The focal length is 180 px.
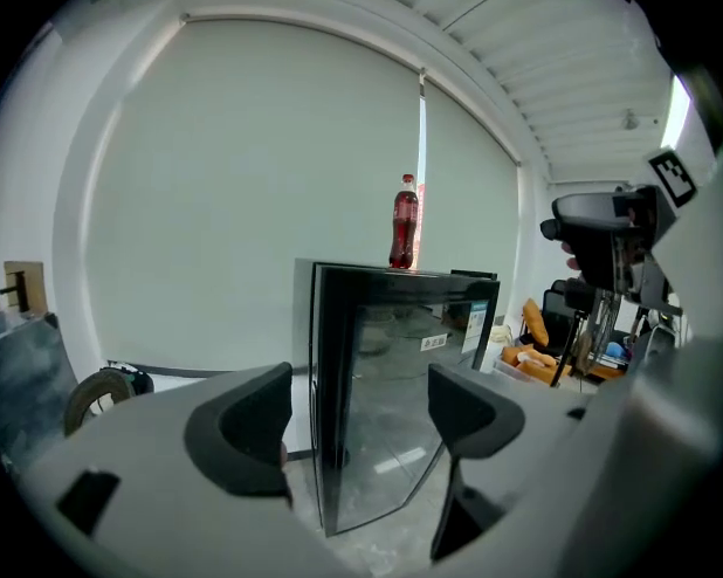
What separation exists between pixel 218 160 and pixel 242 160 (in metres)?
0.104

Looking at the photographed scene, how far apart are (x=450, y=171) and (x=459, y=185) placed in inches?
4.83

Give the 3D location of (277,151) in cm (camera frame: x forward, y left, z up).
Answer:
(58.4, 35.2, 57.6)

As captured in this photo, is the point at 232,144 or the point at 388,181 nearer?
the point at 232,144

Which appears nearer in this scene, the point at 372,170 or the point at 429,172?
the point at 372,170

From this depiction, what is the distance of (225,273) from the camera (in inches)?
23.87

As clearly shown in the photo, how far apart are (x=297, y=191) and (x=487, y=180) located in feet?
5.254

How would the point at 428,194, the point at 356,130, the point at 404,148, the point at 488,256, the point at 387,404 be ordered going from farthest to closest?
the point at 488,256, the point at 428,194, the point at 404,148, the point at 356,130, the point at 387,404

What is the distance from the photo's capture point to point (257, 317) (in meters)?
0.705

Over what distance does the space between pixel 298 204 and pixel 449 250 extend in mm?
983

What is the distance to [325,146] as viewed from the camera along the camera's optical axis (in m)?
0.662

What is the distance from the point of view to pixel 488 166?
3.964 feet

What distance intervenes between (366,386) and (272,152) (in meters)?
0.871

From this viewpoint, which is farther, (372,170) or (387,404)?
(372,170)

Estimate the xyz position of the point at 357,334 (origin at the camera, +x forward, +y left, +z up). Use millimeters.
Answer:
(192, 5, -50)

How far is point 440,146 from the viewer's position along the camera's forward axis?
3.070 ft

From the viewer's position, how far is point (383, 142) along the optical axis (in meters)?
0.770

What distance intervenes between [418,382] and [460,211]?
1.271m

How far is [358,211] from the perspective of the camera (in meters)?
0.797

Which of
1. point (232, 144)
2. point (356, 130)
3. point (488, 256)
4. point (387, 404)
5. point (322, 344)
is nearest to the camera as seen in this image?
point (322, 344)

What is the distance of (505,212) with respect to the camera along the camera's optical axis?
1.453 metres

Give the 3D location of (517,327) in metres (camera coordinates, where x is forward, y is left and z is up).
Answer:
(1.721, -1.903, -0.477)

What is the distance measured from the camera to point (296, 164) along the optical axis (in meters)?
0.631
